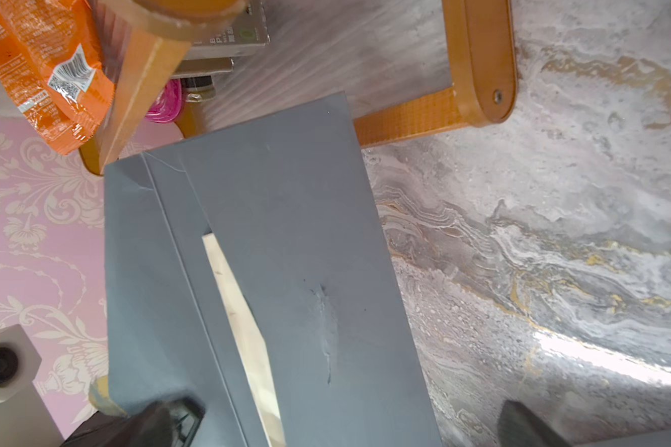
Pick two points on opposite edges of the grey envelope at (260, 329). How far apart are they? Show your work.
Real size ≈ 16.0 cm
Opposite edges: (108, 372), (398, 291)
Size in pixels = √((398 - 108)² + (372 - 291)²) = 301 px
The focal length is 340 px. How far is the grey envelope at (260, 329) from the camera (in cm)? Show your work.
Distance from the camera = focal length × real size / size in pixels = 340 × 16.0 / 301 = 18.1 cm
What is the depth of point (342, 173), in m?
0.172
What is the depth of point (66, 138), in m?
0.257
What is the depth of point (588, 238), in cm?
16.8
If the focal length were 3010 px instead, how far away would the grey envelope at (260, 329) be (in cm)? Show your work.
Distance from the camera = focal length × real size / size in pixels = 3010 × 16.0 / 301 = 160.0 cm
